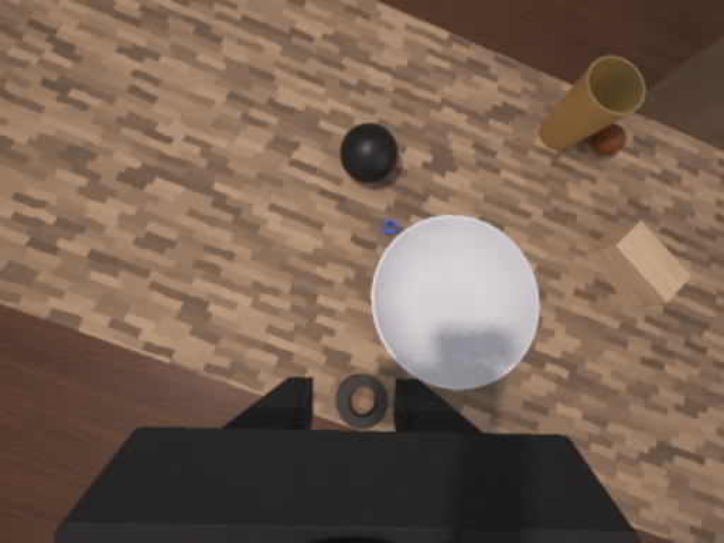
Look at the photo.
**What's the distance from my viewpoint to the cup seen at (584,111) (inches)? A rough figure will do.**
18 inches

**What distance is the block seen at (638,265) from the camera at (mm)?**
470 millimeters

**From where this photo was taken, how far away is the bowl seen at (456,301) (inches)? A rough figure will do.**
19 inches

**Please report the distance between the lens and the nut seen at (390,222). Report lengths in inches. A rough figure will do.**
19 inches

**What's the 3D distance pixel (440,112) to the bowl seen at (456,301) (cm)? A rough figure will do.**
24 centimeters

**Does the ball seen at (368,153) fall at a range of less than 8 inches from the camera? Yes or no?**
No

